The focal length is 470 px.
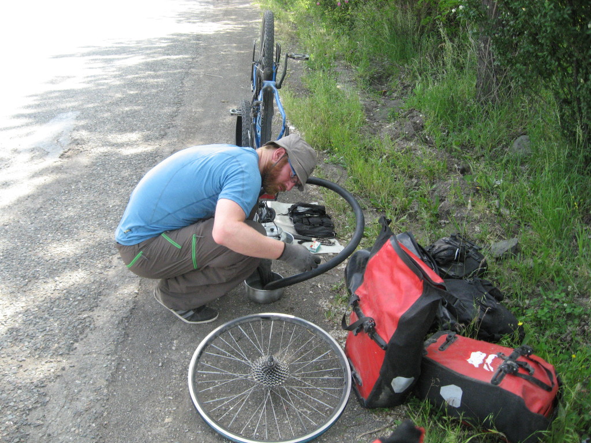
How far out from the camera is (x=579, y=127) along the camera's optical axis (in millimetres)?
3609

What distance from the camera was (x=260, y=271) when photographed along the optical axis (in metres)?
3.22

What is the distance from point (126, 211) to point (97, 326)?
0.75m

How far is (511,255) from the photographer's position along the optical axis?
11.0ft

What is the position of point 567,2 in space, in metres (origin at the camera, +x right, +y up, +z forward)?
(1.95, 1.57, 3.34)

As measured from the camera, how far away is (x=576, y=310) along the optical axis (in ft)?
9.32

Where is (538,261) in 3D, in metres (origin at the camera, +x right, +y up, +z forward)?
(1.66, -0.27, 3.19)

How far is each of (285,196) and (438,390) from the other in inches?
102

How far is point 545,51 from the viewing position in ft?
11.8

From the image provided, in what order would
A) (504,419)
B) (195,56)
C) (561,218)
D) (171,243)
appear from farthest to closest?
(195,56) → (561,218) → (171,243) → (504,419)

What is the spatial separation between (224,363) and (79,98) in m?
5.14

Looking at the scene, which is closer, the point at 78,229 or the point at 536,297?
the point at 536,297

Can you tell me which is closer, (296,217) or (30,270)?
(30,270)

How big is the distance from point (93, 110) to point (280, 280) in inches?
172

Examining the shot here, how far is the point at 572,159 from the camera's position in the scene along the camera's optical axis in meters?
3.73

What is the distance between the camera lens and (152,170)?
2.97m

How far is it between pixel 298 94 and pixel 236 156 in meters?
4.34

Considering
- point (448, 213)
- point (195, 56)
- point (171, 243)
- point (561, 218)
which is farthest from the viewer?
point (195, 56)

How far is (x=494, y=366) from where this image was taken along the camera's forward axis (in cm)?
233

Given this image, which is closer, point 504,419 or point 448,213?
point 504,419

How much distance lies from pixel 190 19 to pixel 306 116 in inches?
318

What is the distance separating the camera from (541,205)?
3.57m

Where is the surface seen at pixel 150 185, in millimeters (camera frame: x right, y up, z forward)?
(-886, 220, 2852)
